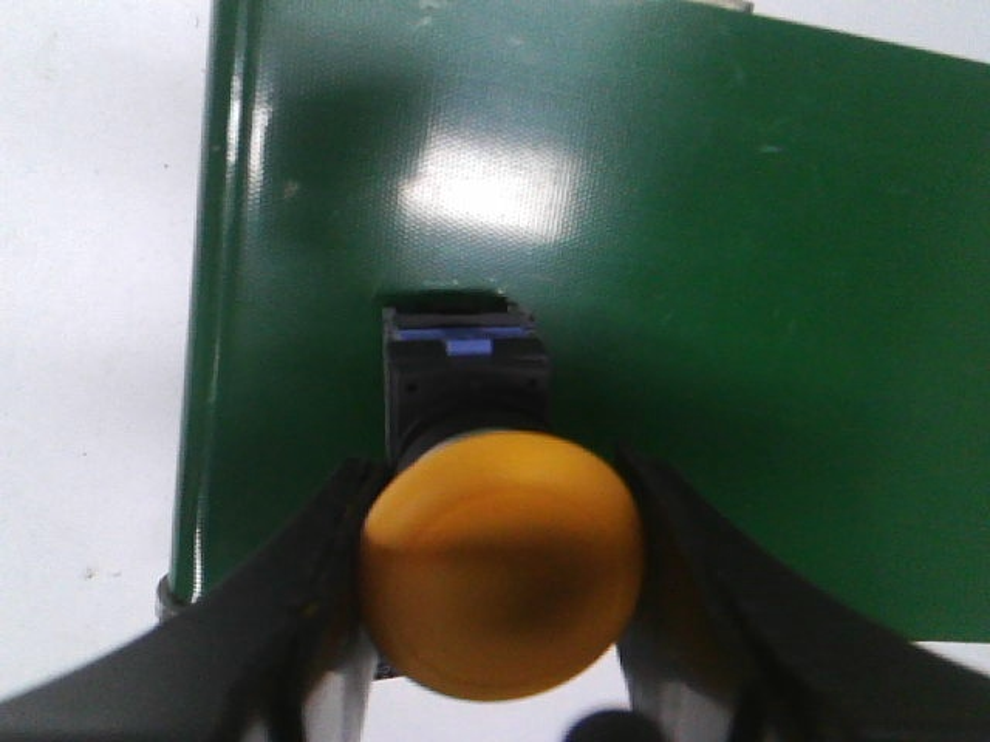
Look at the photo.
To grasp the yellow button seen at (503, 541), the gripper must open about 3.7 centimeters.
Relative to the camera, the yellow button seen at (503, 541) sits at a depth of 9.5 centimeters.
